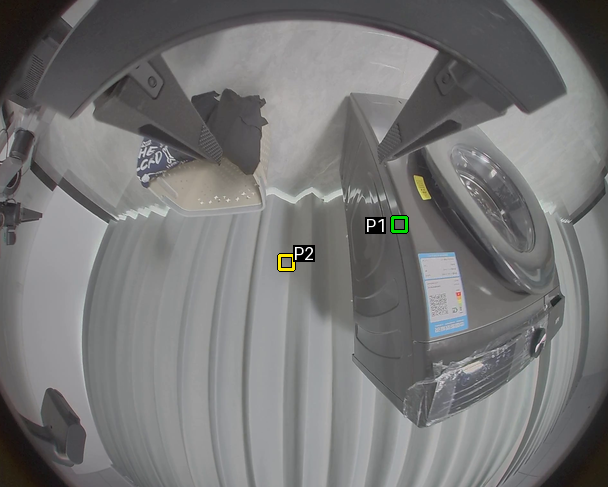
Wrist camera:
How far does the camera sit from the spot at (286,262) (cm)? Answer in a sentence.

Seen from the camera, the spot at (286,262) lies at a depth of 85.4 centimeters.

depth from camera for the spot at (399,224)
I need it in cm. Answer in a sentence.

The distance between the lens and the spot at (399,224) is 23.3 centimeters.

